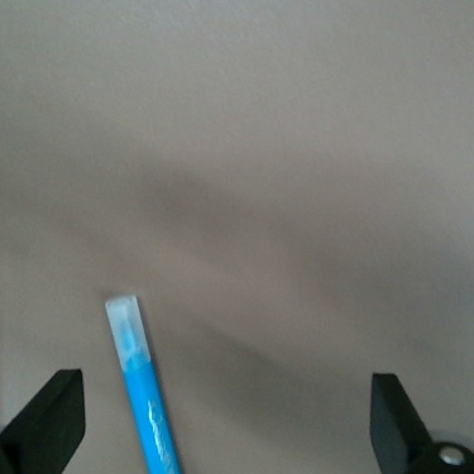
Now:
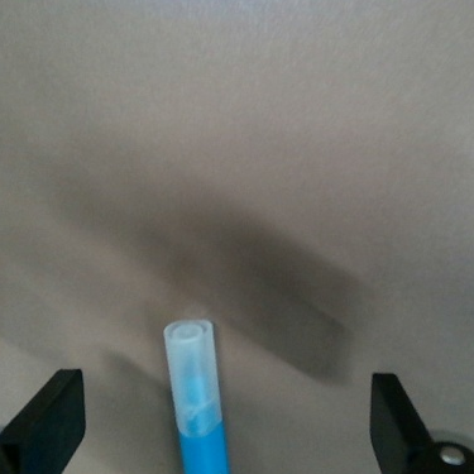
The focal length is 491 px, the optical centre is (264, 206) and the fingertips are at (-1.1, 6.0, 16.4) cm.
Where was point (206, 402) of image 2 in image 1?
[136, 348]
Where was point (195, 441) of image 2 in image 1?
[132, 375]
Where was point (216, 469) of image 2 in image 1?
[149, 394]
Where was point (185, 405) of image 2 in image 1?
[122, 351]
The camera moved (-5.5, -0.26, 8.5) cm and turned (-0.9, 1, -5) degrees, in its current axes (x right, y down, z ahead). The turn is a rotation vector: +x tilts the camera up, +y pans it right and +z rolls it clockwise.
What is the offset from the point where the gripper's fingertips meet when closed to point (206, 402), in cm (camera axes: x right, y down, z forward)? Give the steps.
In image 1: (136, 348)
Lens distortion: small
Without the rotation = (136, 348) rotated by (0.9, -1, 5) degrees = (116, 328)
Parallax in x = 116 − 206 = -90 px
Pixels from centre = 116 − 264 = -148 px
Depth = (focal length × move right − pixels from centre × move ahead) ÷ parallax = (491 × (-5.5) − (-148) × 8.5) ÷ (-90) = (-2700.5 − (-1258)) ÷ (-90) = -1442.5 ÷ (-90) = 16.0 cm
Right of the camera = (x − centre x) × depth ÷ focal length = (206 − 264) × 16.0 ÷ 491 = -1.9 cm
Down from the camera = (y − centre y) × depth ÷ focal length = (402 − 206) × 16.0 ÷ 491 = 6.4 cm
Offset = (right, down, depth) − fingertips = (-1.9, 6.4, 16.0) − (-1.1, 6.0, 16.4) = (-0.8, 0.4, -0.4) cm
Is that point where the fingertips would close? yes
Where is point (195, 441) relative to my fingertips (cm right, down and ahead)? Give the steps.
In image 1: (132, 375)
Lens distortion: small
Without the rotation = (132, 375) rotated by (0.9, -1, 5) degrees = (110, 355)
Parallax in y = 355 − 441 = -86 px
Pixels from centre = 355 − 206 = 149 px
Depth = (focal length × move down − pixels from centre × move ahead) ÷ parallax = (491 × (-0.26) − 149 × 8.5) ÷ (-86) = (-127.66 − 1266.5) ÷ (-86) = -1394.16 ÷ (-86) = 16.2 cm
Right of the camera = (x − centre x) × depth ÷ focal length = (195 − 264) × 16.2 ÷ 491 = -2.3 cm
Down from the camera = (y − centre y) × depth ÷ focal length = (441 − 206) × 16.2 ÷ 491 = 7.8 cm
Offset = (right, down, depth) − fingertips = (-2.3, 7.8, 16.2) − (-1.1, 6.0, 16.4) = (-1.2, 1.8, -0.2) cm
Is that point where the fingertips would close? no
